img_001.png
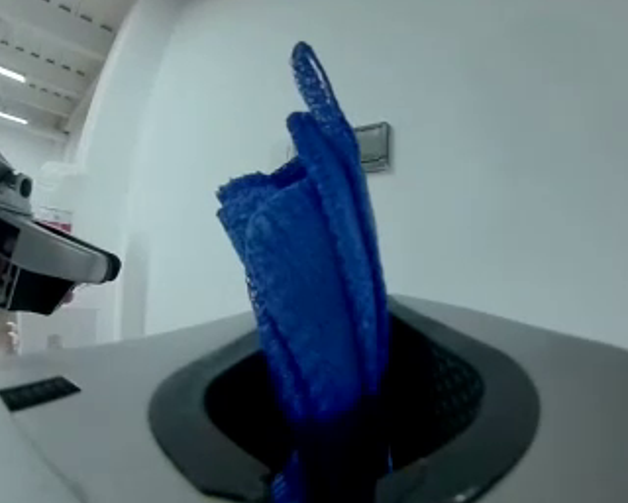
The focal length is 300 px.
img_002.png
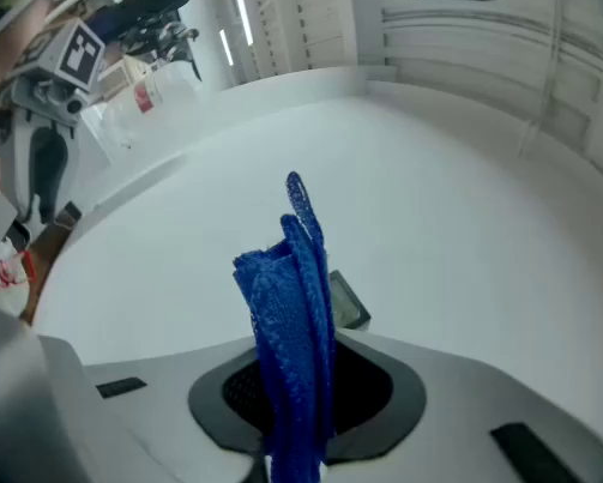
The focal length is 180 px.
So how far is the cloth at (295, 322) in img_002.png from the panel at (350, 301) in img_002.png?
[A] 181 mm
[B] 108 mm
[A]
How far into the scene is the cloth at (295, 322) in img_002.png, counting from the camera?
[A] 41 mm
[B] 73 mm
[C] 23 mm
[B]
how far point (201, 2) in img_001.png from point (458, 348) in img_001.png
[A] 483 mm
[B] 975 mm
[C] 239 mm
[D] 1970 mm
[D]
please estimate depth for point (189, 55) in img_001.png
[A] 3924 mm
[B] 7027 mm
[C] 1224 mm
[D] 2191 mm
[C]
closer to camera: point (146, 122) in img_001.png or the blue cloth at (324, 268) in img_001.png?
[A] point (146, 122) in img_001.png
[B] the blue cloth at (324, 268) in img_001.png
[B]
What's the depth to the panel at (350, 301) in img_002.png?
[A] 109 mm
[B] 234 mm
[B]
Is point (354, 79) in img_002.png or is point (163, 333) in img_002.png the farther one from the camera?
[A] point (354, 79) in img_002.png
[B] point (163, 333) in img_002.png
[A]
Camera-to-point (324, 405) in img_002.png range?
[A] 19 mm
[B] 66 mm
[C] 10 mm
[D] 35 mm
[B]
